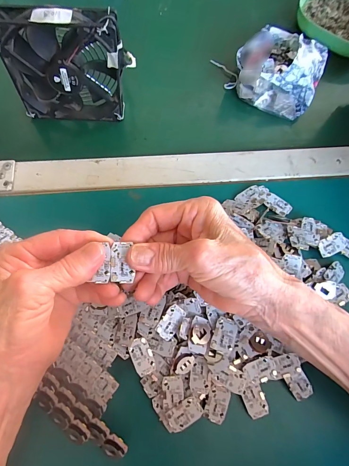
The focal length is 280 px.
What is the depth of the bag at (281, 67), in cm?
35.9
